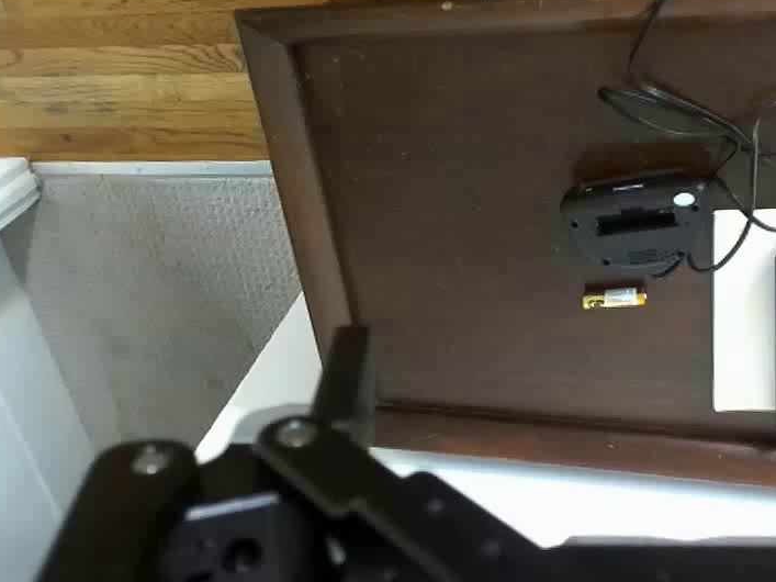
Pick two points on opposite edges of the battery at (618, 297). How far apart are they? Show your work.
True span ≈ 5.1 cm
Edge pixels: (581, 299), (646, 296)
Apparent span = √((646 − 581)² + (299 − 296)²) = 65 px
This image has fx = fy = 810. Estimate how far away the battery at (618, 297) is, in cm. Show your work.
Depth = focal length × true span ÷ apparent span = 810 × 5.1 ÷ 65 = 63.6 cm
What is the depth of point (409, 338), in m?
0.74
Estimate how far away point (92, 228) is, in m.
1.69
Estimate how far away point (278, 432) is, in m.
0.11
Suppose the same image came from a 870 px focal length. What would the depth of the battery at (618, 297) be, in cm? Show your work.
Depth = focal length × true span ÷ apparent span = 870 × 5.1 ÷ 65 = 68.3 cm
